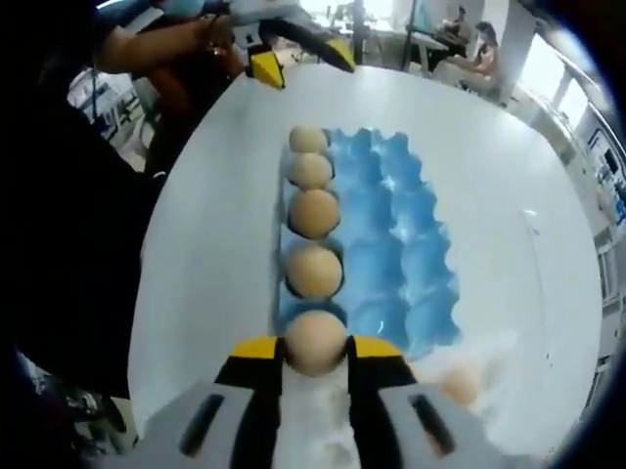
Looking at this photo, what's the depth of the surface at (341, 235)? ~15.1 centimetres.
Can you estimate how far the surface at (483, 164) is from the surface at (326, 335)? ~34.9 centimetres.
The surface at (425, 270) is less than 40 centimetres from camera, true? Yep.
I'm trying to figure out how much farther back the surface at (375, 77) is than the surface at (443, 330). Any idea? ~22.4 centimetres.
Distance from camera: which is greater, the surface at (412, 126) or the surface at (326, 335)? The surface at (412, 126).
Tell me the distance from the viewpoint to the surface at (483, 164). ~23.6 centimetres.
I'd like to know the distance between the surface at (375, 77) and the surface at (412, 126). ~21.9 centimetres.
